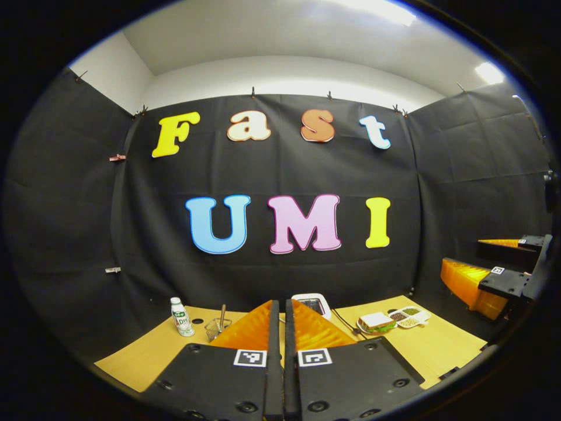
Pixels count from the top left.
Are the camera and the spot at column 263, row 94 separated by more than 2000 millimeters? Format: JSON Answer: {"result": false}
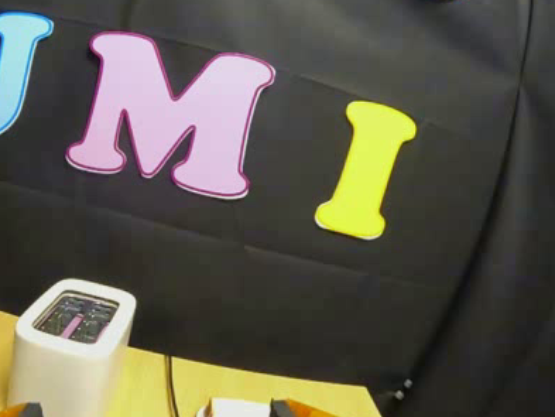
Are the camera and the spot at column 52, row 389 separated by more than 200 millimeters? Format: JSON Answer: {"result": true}
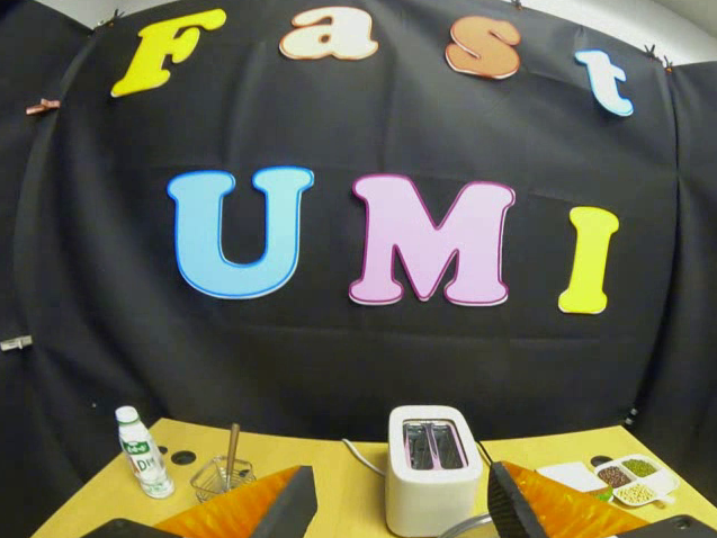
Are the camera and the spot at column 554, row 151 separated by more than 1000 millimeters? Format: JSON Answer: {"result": false}
